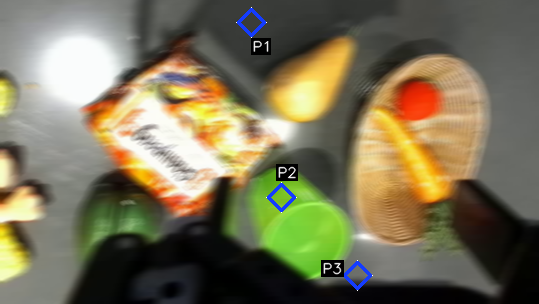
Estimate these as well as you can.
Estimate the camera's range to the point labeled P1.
about 40.9 cm
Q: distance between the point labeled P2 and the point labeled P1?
about 17.9 cm
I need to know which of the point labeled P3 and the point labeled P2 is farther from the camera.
the point labeled P3
